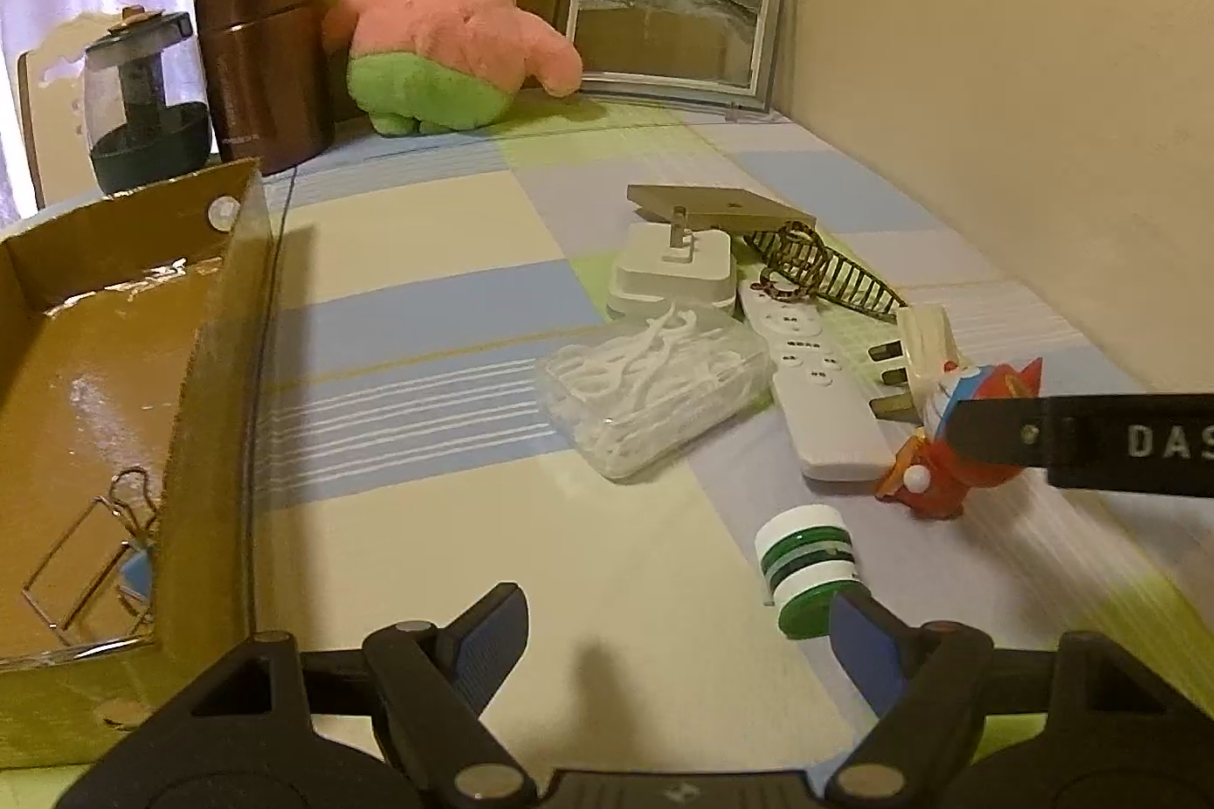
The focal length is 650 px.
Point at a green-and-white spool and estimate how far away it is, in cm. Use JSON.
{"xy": [803, 545], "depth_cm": 19.5}
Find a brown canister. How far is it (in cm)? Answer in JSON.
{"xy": [254, 13], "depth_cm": 34.9}
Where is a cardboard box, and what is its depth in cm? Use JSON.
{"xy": [138, 300], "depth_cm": 29.7}
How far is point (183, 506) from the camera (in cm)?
15.0
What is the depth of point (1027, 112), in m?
0.356
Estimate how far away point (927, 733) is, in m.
0.067
